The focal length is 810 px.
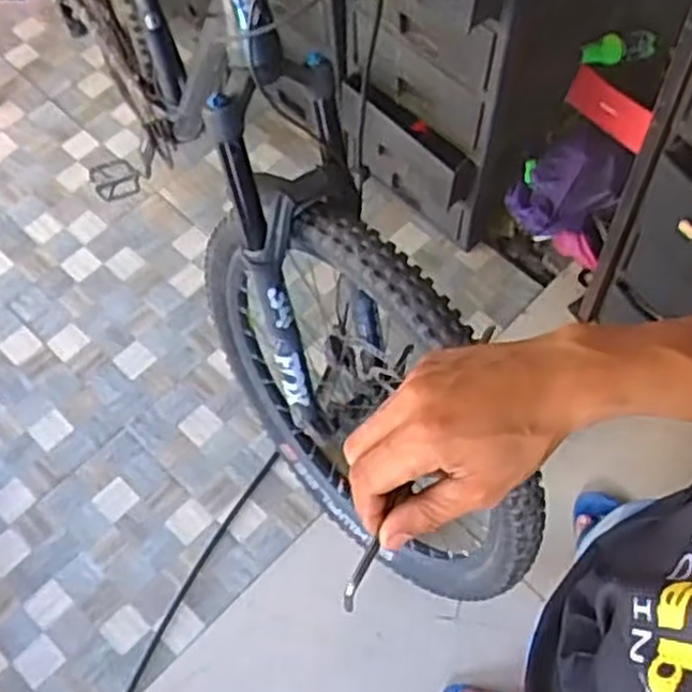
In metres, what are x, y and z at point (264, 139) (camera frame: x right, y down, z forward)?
(-0.177, -0.455, 1.822)

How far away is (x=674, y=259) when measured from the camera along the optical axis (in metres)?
1.183

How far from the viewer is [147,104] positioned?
1.573m

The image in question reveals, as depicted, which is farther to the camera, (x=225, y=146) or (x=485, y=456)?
(x=225, y=146)

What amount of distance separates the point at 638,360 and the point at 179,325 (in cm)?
134.3

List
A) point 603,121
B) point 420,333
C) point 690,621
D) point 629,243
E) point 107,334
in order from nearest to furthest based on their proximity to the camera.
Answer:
point 690,621, point 420,333, point 629,243, point 603,121, point 107,334

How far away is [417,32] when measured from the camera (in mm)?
1395

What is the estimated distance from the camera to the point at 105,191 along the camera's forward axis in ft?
5.546

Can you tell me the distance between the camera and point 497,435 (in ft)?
1.337

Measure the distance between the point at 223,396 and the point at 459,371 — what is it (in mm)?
1211

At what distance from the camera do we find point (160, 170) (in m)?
1.809

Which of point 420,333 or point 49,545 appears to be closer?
point 420,333

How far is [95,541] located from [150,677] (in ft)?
0.855

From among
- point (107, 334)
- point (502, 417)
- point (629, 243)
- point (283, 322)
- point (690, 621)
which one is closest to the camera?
point (690, 621)

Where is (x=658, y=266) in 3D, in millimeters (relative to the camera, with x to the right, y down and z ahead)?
(479, -122, 1201)

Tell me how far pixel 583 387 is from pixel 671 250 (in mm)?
838

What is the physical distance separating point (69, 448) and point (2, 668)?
38.4 cm

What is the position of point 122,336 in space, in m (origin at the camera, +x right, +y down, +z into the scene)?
(-0.441, -0.018, 1.681)

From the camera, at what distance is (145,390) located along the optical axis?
5.293 feet

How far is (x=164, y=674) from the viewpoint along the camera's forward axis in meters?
1.366

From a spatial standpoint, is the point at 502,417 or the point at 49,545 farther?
the point at 49,545

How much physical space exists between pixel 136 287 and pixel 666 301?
3.439 ft

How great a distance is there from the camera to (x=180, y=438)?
1.568 meters
